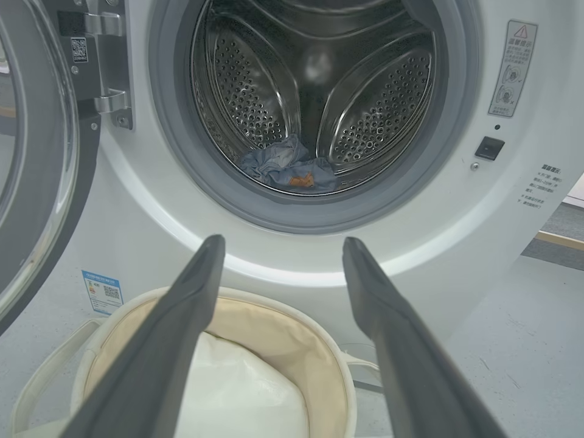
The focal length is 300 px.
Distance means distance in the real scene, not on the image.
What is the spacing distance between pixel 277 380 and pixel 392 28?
0.641 m

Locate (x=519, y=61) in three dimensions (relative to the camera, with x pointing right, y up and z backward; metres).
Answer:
(0.208, 0.143, -0.263)

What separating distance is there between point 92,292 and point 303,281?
0.394m

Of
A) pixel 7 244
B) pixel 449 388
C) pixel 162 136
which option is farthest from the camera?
pixel 162 136

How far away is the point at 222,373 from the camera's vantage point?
45.7 cm

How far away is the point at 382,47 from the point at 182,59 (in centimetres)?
40.5

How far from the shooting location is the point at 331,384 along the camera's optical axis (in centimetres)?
39.0

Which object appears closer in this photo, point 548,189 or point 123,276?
point 548,189

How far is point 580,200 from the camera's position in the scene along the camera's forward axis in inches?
52.13

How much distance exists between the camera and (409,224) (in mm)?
380

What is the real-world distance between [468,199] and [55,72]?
1.383 ft

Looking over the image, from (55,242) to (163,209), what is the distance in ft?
0.675

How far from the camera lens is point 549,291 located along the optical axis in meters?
0.958

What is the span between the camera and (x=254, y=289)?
0.460 metres

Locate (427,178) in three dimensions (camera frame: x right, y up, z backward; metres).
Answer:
(0.153, 0.046, -0.340)

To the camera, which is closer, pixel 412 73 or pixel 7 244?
pixel 7 244

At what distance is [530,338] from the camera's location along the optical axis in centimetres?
78.3

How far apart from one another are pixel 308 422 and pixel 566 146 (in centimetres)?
45.3

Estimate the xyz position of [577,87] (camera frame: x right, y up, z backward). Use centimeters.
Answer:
(25.4, 11.7, -25.3)

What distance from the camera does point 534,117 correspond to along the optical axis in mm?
283

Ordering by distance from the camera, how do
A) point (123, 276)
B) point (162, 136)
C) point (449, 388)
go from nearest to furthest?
point (449, 388)
point (162, 136)
point (123, 276)

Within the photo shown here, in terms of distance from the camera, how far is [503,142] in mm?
304

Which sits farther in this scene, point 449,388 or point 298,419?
point 298,419
